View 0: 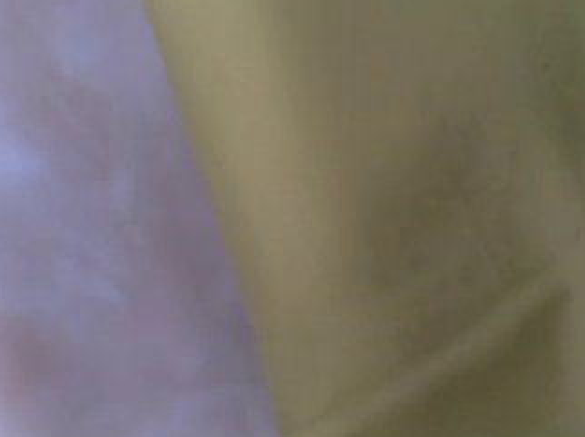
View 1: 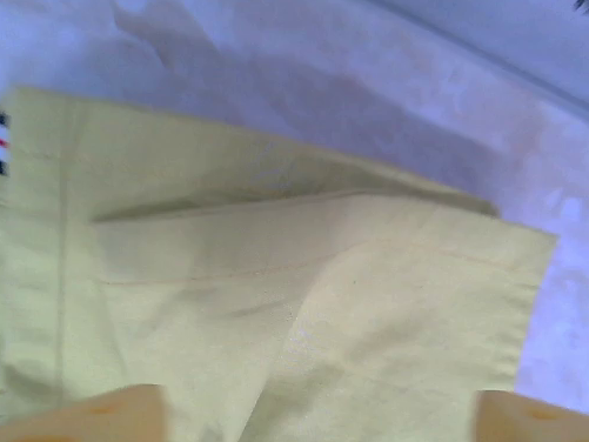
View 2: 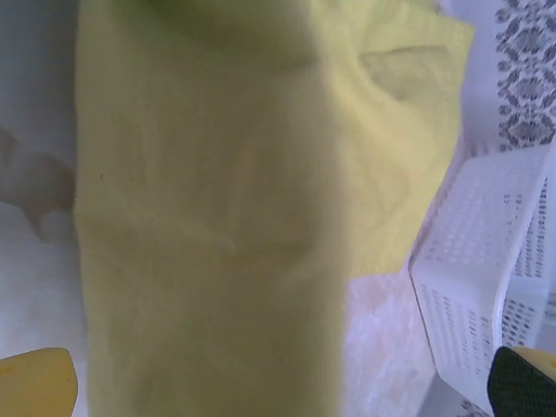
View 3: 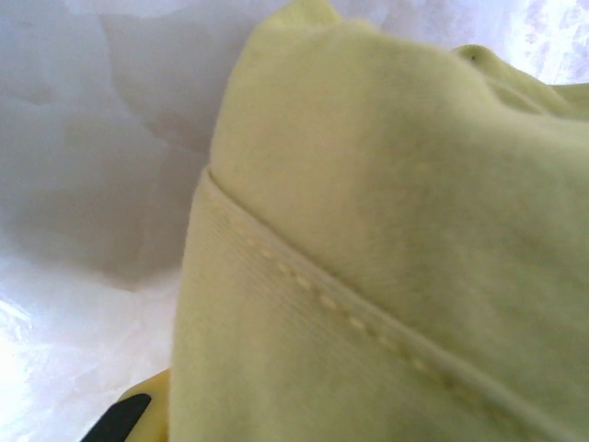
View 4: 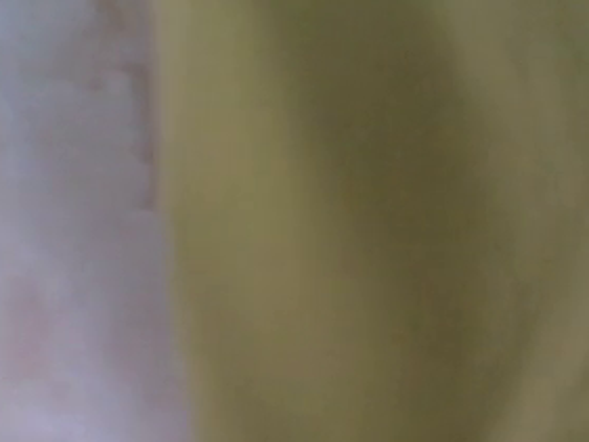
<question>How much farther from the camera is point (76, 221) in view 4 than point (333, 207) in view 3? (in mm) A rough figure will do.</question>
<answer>119 mm</answer>
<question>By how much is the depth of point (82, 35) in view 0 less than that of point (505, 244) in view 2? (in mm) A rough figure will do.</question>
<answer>265 mm</answer>
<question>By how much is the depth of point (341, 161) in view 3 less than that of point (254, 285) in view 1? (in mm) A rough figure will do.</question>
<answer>93 mm</answer>
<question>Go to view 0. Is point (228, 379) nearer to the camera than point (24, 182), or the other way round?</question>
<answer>point (24, 182)</answer>
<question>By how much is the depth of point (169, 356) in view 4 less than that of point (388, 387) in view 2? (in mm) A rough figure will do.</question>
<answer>299 mm</answer>
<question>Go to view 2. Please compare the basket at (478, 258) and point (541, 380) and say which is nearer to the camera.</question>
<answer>point (541, 380)</answer>
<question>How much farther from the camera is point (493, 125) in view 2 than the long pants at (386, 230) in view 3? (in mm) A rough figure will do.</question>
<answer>481 mm</answer>
